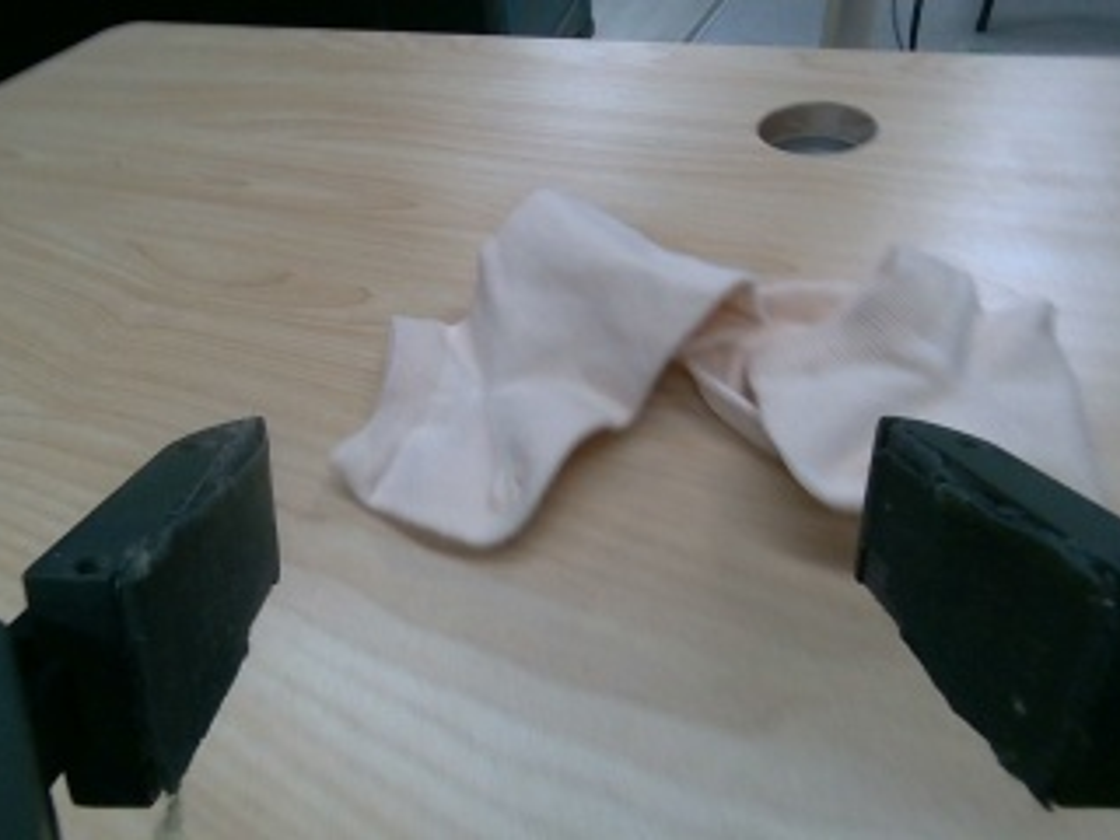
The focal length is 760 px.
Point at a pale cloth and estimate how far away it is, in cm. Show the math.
Position in the image: (813, 358)
Edges: (387, 380), (1052, 322)
Apparent size = sqrt((1052 - 387)**2 + (380 - 322)**2) = 668 px
Actual size ~ 19.8 cm
Distance from the camera = focal length * actual size / apparent size = 760 * 19.8 / 668 = 22.5 cm
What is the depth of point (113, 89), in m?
0.504
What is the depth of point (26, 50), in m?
0.619
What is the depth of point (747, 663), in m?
0.173
